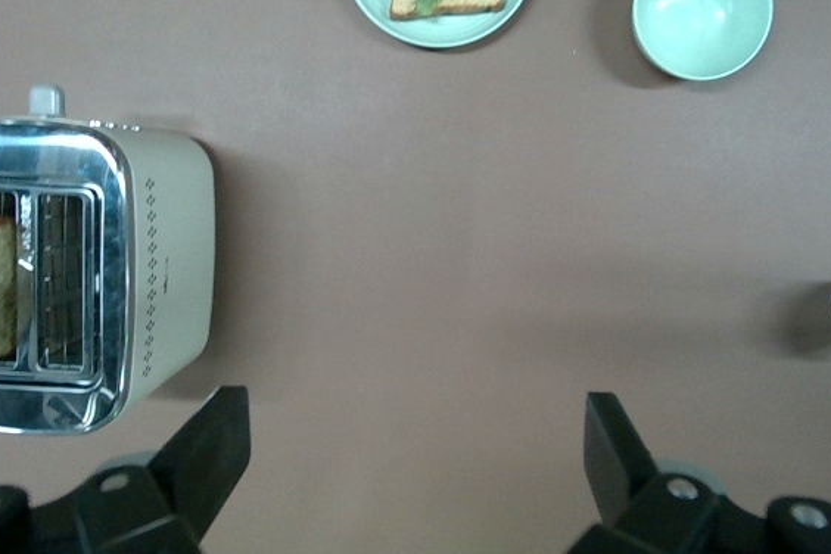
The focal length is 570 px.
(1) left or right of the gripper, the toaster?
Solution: Left.
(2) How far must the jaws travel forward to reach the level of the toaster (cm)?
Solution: Roughly 27.8 cm.
